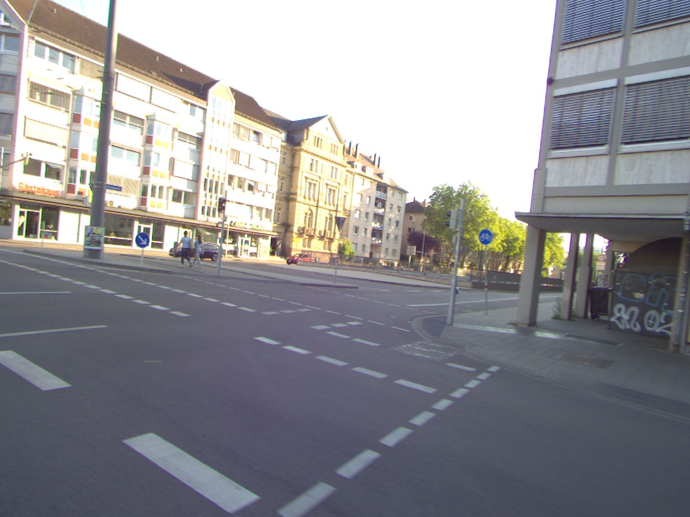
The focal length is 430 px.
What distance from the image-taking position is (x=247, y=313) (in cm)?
1004

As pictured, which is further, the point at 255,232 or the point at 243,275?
the point at 255,232

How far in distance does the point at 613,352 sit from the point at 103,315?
11030mm

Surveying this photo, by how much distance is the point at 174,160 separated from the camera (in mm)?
44654

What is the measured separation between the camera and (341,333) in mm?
9080

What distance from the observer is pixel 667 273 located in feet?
44.9

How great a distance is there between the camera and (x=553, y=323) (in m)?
15.0

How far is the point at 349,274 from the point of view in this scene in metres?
32.8

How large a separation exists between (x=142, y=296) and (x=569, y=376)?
9.48 meters

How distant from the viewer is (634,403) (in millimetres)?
6404

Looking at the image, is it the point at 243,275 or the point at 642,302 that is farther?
the point at 243,275

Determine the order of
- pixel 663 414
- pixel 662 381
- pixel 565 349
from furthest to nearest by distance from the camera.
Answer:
pixel 565 349 > pixel 662 381 > pixel 663 414

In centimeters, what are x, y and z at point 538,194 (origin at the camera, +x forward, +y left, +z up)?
(1310, -576, 182)

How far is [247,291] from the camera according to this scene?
14542 millimetres

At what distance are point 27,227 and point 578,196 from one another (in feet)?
147

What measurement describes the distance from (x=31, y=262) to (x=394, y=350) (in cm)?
1424

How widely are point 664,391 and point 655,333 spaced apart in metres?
7.80

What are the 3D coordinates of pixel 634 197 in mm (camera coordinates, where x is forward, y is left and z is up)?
(11674, -7592, 1550)

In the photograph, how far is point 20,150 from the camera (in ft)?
109

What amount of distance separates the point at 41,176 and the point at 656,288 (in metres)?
41.8

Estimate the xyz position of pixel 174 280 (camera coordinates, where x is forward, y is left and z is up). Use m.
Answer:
(14.77, 6.08, -0.74)

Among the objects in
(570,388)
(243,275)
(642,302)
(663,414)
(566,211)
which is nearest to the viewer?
(663,414)

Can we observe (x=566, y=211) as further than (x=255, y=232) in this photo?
No
